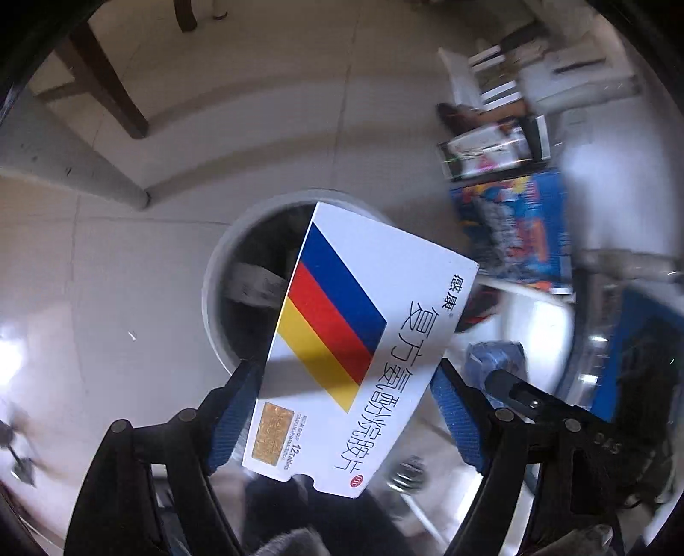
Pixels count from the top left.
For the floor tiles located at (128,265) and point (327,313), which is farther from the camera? I'd go with the floor tiles located at (128,265).
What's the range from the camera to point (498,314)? 30.9 inches or so.
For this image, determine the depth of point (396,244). 3.9 inches.
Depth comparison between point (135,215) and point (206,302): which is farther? Point (135,215).
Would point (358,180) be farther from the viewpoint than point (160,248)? Yep.
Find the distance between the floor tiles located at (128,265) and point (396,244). About 22.0 inches apart.
